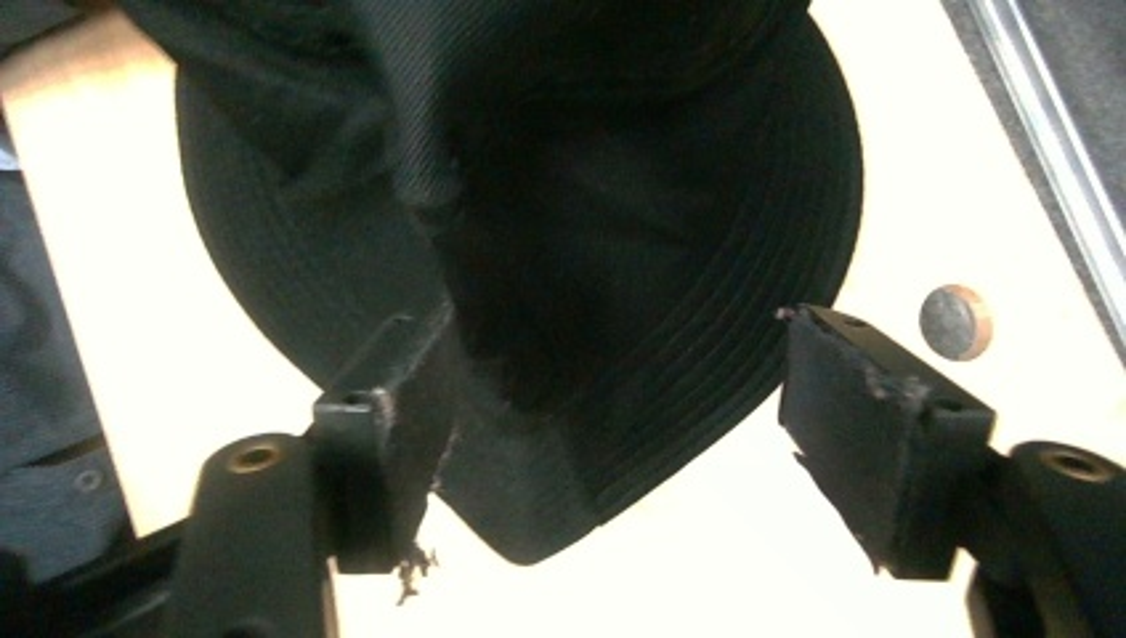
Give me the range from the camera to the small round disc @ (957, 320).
35.9 cm.
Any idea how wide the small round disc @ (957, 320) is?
4.5 cm.
